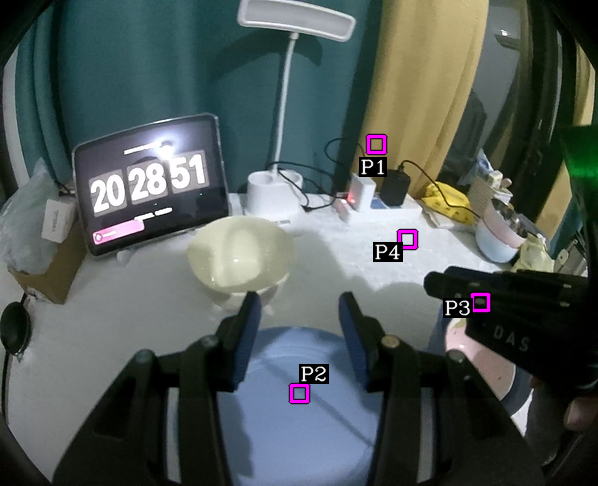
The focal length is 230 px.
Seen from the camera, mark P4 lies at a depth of 0.393 metres.
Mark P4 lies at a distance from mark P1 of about 0.186 metres.
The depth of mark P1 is 0.383 metres.
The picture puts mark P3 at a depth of 0.083 metres.
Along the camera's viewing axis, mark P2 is 0.178 metres out.
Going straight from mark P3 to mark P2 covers 0.170 metres.
